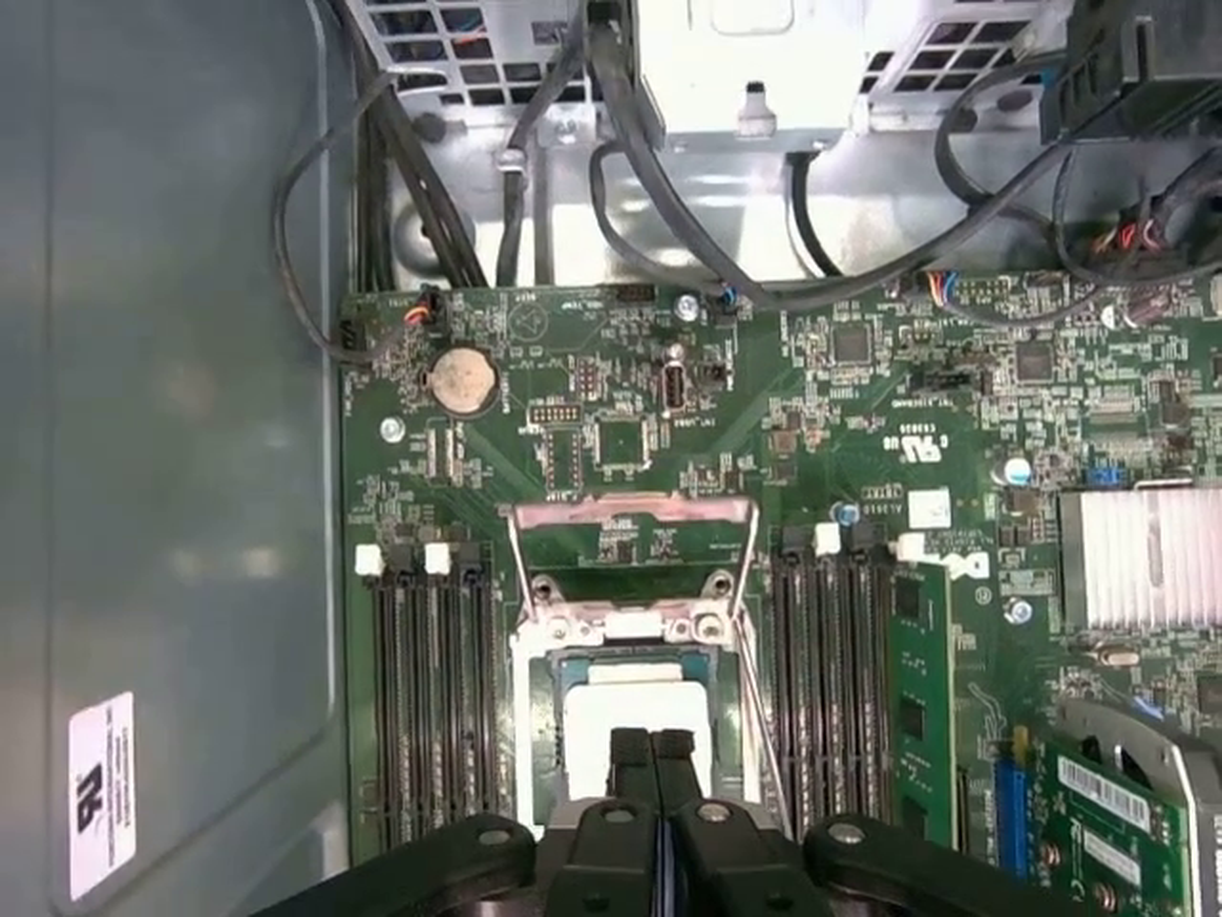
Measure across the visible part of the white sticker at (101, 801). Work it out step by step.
Actual size ≈ 3.0 cm
Opposite edges: (99, 704), (103, 880)
Size in the image = sqrt((103 - 99)^2 + (880 - 704)^2) = 176 px
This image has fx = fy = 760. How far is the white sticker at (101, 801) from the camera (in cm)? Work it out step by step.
Distance = focal length * actual size / size in the image = 760 * 3.0 / 176 = 13.0 cm
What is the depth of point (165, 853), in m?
0.145
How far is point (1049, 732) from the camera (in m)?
0.216
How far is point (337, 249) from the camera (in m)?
0.244
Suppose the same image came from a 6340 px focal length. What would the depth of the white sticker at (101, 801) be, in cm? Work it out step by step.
Distance = focal length * actual size / size in the image = 6340 * 3.0 / 176 = 108.1 cm
